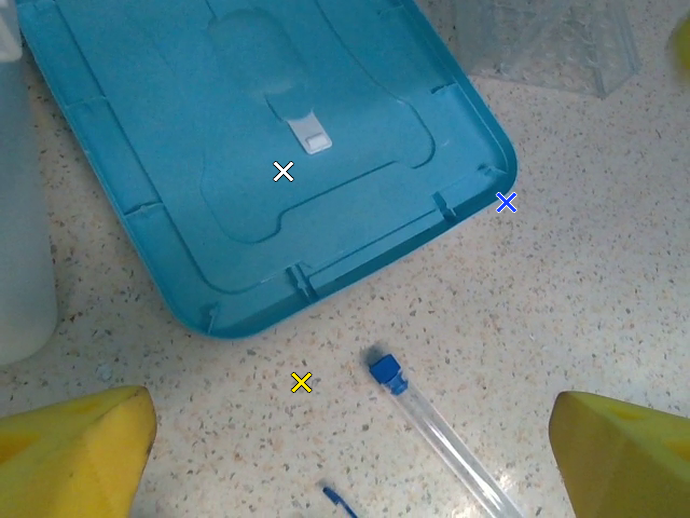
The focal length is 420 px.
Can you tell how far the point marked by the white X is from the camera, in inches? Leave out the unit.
10.1
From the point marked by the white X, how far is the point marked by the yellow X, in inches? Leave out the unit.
4.9
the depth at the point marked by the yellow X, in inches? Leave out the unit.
9.0
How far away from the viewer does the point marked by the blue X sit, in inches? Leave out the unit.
11.6
